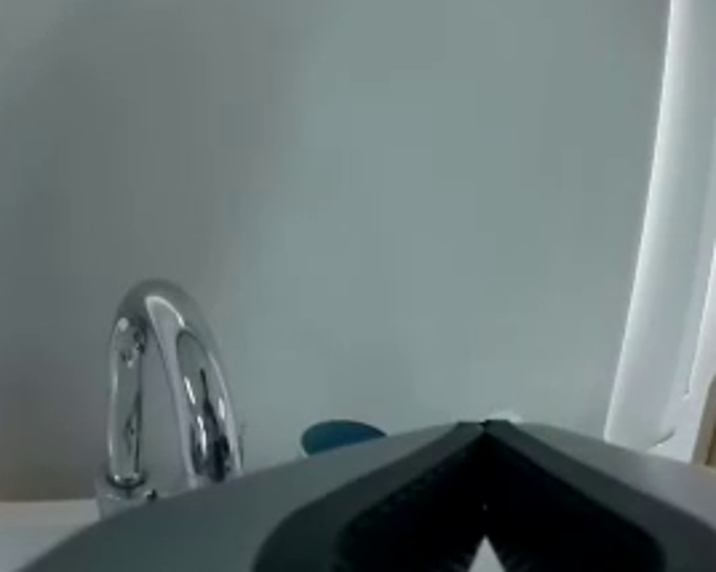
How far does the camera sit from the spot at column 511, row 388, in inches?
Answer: 30.5 inches
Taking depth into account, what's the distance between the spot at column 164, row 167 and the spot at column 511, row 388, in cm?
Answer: 70.9 centimetres
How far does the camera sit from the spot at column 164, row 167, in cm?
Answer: 40.5 centimetres
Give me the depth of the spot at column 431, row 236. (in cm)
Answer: 58.7 centimetres
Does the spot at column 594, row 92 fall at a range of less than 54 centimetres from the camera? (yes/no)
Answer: No
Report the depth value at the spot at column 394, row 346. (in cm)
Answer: 59.9 centimetres
